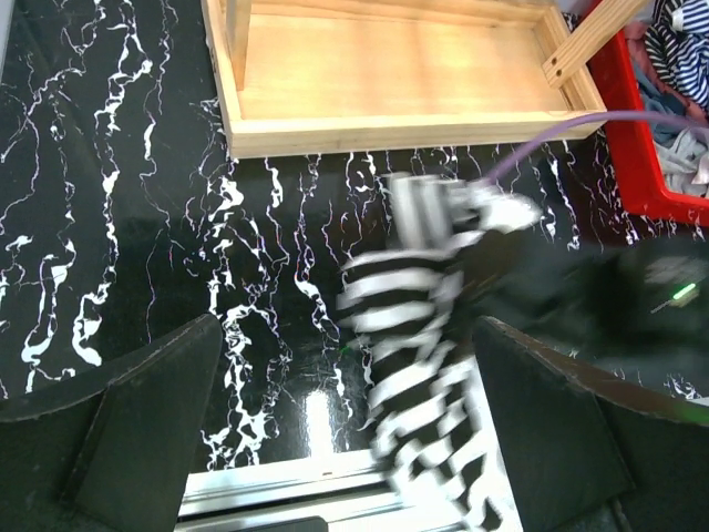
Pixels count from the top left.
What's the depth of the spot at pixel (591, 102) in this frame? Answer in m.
0.669
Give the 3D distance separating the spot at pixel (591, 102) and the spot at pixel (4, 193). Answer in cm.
78.1
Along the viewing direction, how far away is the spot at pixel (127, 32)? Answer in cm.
52.5
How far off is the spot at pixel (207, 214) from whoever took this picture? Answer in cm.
48.0
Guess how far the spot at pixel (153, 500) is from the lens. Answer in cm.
9.8
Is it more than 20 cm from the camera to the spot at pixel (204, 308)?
yes
